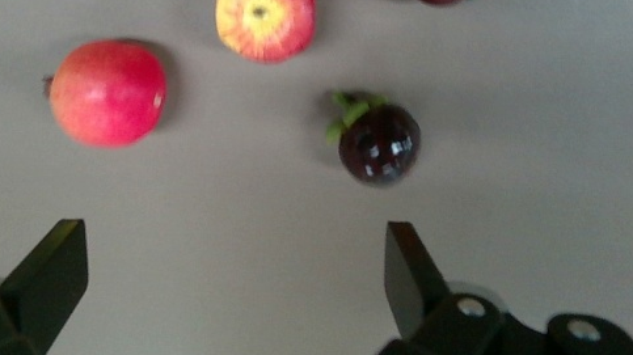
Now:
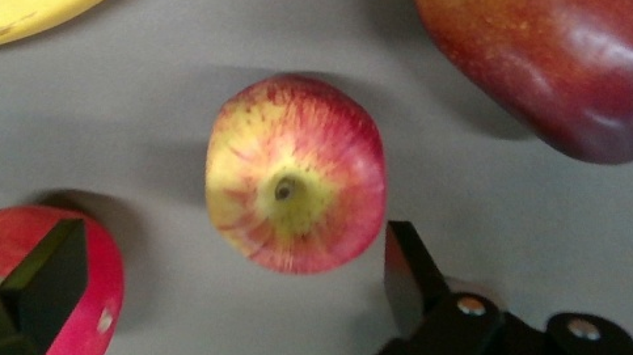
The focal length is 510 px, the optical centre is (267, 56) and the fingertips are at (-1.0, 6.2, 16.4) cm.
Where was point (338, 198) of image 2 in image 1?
[287, 15]
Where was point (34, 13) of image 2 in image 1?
out of view
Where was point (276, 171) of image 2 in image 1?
[253, 0]
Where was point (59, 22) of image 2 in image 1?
out of view
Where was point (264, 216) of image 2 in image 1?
[247, 26]
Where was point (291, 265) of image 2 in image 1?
[263, 55]
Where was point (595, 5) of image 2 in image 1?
out of view
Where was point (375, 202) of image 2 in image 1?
[308, 18]
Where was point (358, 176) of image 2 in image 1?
[298, 3]
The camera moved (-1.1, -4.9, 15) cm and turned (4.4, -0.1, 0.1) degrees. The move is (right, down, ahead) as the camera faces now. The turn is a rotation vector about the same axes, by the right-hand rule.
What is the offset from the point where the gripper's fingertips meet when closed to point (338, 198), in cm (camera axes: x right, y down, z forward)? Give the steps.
In image 1: (287, 15)
Lens distortion: small
Without the rotation = (287, 15) rotated by (-4.4, 0.1, -0.1) degrees = (288, 54)
Parallax in y = 54 - 198 = -144 px
Pixels from centre = 54 - 56 = -2 px
Depth = (focal length * move down - pixels from centre * move ahead) / parallax = (510 * (-4.9) - (-2) * 15) / (-144) = (-2499 - (-30)) / (-144) = -2469 / (-144) = 17.1 cm
Right of the camera = (x - centre x) * depth / focal length = (338 - 267) * 17.1 / 510 = 2.4 cm
Down from the camera = (y - centre y) * depth / focal length = (198 - 56) * 17.1 / 510 = 4.8 cm
From the fingertips = (right, down, depth) - fingertips = (2.4, 4.8, 17.1) - (-1.0, 6.2, 16.4) = (3.4, -1.4, 0.7) cm
If I closed now, would that point be between the fingertips? maybe
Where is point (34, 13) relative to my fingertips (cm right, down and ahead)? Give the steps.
In image 1: out of view, so can't triangulate
Depth by eye: about 19.8 cm
Right of the camera = (x - centre x) * depth / focal length = (34 - 267) * 19.8 / 510 = -9.0 cm
Down from the camera = (y - centre y) * depth / focal length = (13 - 56) * 19.8 / 510 = -1.7 cm
From the fingertips = (right, down, depth) - fingertips = (-9.0, -1.7, 19.8) - (-1.0, 6.2, 16.4) = (-8.0, -7.9, 3.4) cm
If I closed now, would that point be between the fingertips? no
